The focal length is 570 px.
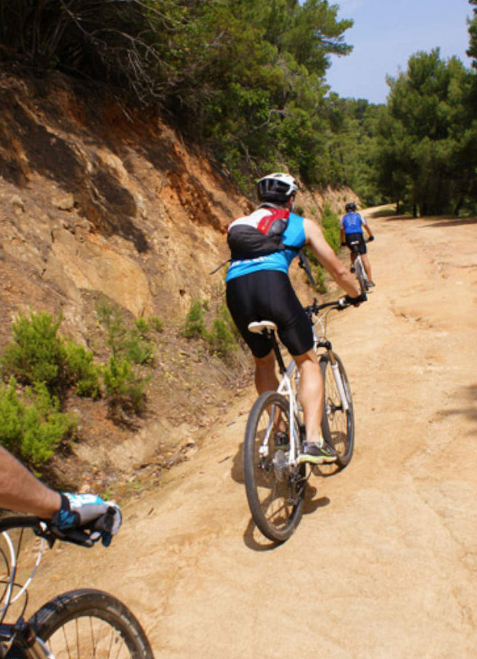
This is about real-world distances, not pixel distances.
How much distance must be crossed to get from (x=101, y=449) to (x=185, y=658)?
2.40 meters

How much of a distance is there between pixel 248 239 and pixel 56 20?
7.62m

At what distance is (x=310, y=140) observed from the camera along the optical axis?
2018 cm

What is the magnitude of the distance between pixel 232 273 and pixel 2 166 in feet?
15.0

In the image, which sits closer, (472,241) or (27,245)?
(27,245)

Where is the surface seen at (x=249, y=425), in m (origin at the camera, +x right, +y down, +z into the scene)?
(0.07, 0.55, 3.28)

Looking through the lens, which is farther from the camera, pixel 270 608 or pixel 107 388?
pixel 107 388

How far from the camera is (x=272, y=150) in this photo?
16.6 metres

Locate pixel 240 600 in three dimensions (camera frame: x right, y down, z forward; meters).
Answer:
(0.01, 1.42, 2.98)

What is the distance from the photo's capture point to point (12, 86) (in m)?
8.12

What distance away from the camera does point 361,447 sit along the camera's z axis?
4.65 metres

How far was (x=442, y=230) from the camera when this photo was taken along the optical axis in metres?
24.1

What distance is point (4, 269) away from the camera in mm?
5787

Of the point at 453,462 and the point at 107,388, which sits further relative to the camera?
the point at 107,388

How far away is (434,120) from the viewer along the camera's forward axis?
3679 centimetres

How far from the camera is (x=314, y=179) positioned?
850 inches

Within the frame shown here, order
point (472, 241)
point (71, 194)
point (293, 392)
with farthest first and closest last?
point (472, 241) → point (71, 194) → point (293, 392)

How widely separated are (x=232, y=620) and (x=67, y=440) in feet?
7.63

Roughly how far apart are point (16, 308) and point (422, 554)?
13.8ft

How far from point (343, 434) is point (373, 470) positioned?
0.43m

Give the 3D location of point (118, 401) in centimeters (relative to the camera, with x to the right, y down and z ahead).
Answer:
(-111, 67, 524)

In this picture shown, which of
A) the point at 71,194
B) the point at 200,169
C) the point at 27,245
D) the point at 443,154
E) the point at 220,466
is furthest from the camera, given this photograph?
the point at 443,154

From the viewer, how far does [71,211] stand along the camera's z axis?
7273mm
